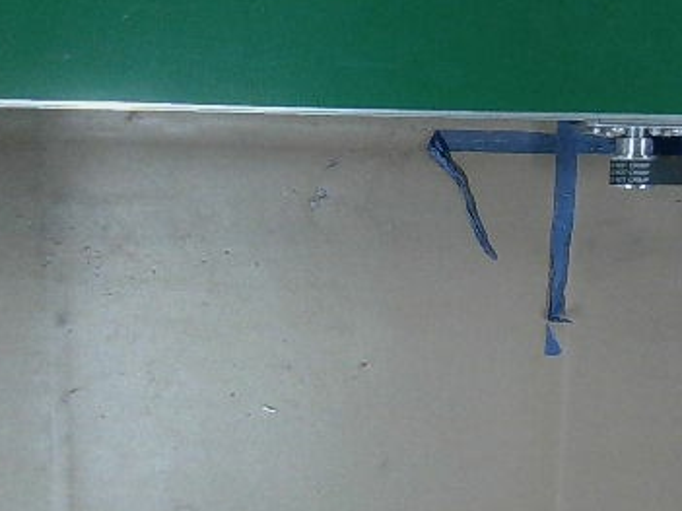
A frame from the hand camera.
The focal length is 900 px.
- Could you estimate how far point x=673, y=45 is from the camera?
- around 0.34 m
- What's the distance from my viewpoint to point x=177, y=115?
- around 0.45 m
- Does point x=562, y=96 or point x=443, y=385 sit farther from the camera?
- point x=443, y=385
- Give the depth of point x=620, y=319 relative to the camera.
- around 0.42 m
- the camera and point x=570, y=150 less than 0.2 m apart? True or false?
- false
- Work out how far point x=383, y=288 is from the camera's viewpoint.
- around 0.44 m
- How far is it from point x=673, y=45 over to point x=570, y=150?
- around 0.09 m
